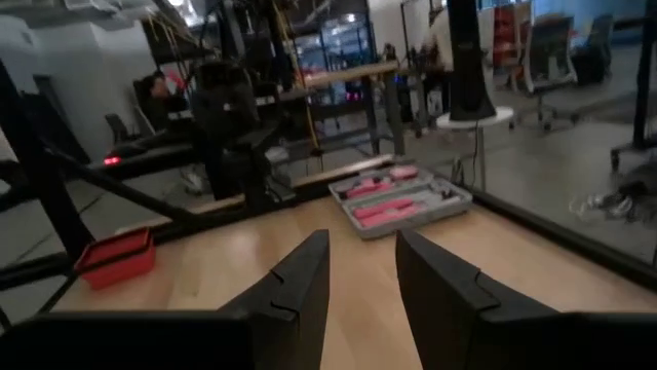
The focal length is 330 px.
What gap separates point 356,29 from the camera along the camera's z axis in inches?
177.13

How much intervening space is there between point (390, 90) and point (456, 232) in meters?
2.422

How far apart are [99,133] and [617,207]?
18.593 ft

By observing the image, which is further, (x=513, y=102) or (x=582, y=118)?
(x=513, y=102)

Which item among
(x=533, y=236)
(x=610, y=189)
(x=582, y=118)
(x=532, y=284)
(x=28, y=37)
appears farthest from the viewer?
(x=28, y=37)

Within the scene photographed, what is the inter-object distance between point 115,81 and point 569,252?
5.467 metres

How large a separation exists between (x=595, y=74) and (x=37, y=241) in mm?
6049

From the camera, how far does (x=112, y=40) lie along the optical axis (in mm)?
4412

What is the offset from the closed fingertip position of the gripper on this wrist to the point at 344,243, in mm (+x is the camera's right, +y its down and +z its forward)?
(11, 72, 430)

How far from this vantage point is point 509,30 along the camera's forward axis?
4056 millimetres

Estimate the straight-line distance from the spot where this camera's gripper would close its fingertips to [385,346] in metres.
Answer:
0.265

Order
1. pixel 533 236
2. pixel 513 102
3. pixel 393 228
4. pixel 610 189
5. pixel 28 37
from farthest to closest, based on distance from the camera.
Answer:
pixel 28 37, pixel 513 102, pixel 610 189, pixel 393 228, pixel 533 236

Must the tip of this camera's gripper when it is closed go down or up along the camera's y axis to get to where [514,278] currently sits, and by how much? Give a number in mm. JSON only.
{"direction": "down", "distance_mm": 87}

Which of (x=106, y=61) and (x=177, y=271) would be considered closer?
(x=177, y=271)

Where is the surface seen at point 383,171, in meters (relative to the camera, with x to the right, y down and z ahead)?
(0.120, -0.037, 0.770)

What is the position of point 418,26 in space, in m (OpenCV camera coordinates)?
(1.196, -2.209, 4.569)

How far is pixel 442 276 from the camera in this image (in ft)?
0.235

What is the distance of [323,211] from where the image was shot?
672 mm

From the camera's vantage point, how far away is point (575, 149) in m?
2.757

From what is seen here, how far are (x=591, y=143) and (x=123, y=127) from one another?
217.16 inches

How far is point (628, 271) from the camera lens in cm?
34.9

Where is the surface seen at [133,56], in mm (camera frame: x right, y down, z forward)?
(-2695, -1788, 4521)

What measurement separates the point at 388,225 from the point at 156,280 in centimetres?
38.7

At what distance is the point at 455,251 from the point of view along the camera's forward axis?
457mm

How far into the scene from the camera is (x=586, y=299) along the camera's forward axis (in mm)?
334

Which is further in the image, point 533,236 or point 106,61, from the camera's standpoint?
point 106,61

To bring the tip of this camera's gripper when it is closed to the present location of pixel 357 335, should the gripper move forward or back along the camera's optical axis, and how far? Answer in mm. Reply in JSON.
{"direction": "forward", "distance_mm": 241}
